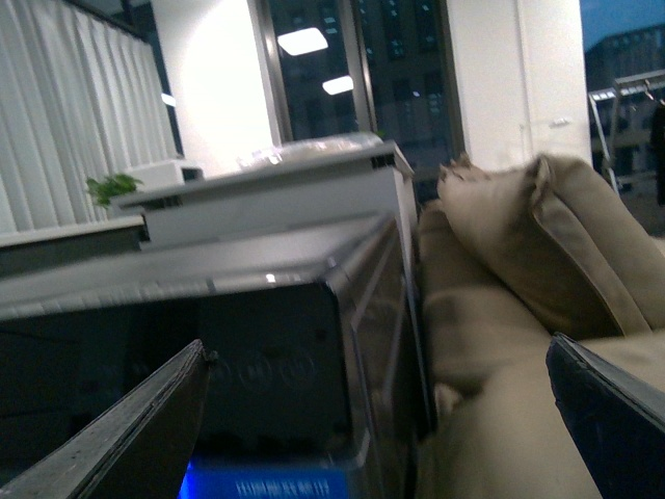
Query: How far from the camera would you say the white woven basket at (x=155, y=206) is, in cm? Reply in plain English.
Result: I'd need a view that shows the white woven basket, and this one doesn't.
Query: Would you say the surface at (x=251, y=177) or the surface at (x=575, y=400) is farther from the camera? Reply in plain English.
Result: Seen from the camera, of the surface at (x=251, y=177) and the surface at (x=575, y=400) the further one is the surface at (x=251, y=177).
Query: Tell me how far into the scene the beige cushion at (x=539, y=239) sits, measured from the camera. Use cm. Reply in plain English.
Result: The beige cushion at (x=539, y=239) has a depth from the camera of 49.2 centimeters.
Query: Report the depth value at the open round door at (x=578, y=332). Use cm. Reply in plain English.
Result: I can't find the open round door in this picture.
